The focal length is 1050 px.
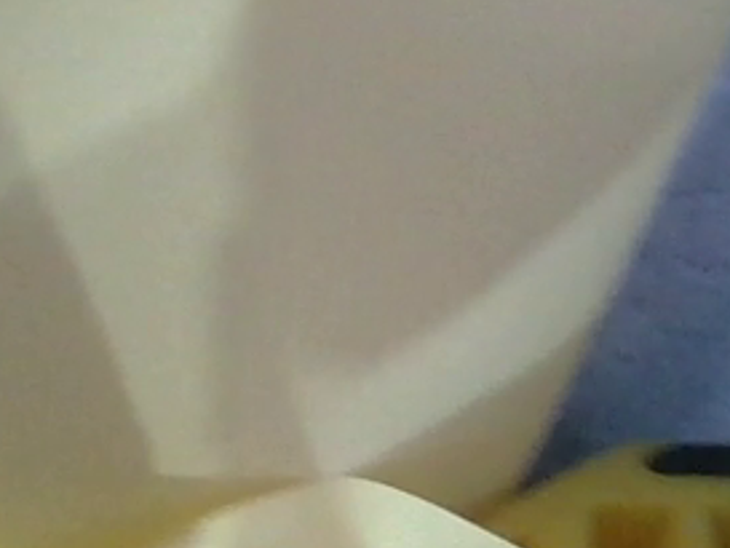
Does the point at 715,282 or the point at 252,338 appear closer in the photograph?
the point at 252,338

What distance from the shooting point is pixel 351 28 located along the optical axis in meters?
0.088

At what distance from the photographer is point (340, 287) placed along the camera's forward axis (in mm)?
100

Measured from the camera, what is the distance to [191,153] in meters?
0.081

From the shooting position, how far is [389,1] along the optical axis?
3.53 inches

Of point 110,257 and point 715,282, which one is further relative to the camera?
point 715,282

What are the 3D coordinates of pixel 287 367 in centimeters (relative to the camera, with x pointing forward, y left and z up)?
(10.0, 0.8, -0.9)

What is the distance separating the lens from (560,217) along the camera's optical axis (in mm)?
124

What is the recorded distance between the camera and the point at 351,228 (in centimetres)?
9.8

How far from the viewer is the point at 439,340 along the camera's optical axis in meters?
0.116

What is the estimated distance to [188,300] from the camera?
8.7 cm

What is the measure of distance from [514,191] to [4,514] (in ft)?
0.205

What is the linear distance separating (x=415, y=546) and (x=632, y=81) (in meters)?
0.058

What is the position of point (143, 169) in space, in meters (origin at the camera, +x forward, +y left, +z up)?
(0.078, 0.017, 0.008)

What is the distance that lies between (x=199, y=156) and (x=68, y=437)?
2.5 cm

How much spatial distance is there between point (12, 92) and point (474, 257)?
0.060m

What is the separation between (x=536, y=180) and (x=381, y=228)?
2.4 cm

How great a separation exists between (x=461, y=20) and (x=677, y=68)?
1.64 inches

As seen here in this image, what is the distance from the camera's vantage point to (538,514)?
0.132m

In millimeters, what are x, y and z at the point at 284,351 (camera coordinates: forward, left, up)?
(99, 8, -7)
